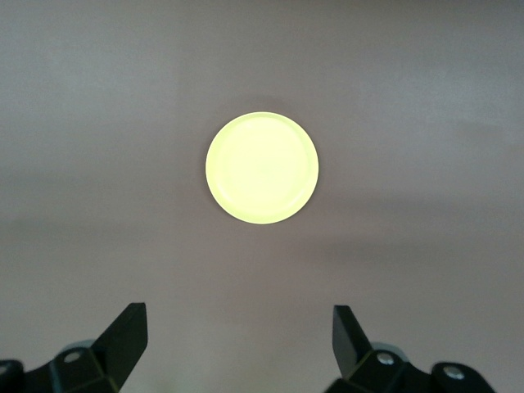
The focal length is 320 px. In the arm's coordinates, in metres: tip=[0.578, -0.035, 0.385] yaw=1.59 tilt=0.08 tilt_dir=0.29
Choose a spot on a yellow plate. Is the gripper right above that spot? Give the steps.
Yellow plate: at (263, 160)
Going straight down, the gripper lands at: (250, 189)
Error right in the picture ≈ 0.022 m
Error up in the picture ≈ 0.049 m
Picture right, in the arm's axes = (cos(yaw), sin(yaw)) = (cos(1.59), sin(1.59)) = (-0.019, 1.000)
Picture up, in the arm's axes = (-sin(yaw), cos(yaw)) = (-1.000, -0.019)
Move = error right · picture right + error up · picture up = 0.022 · (-0.019, 1.000) + 0.049 · (-1.000, -0.019) = (-0.049, 0.021) m
Goal = tip + move = (0.578, -0.035) + (-0.049, 0.021) = (0.529, -0.014) m
Distance to move = √((-0.049)² + 0.021²) = 0.053 m
Lined up (within 0.02 m)? 0.053 ≥ 0.02, so no
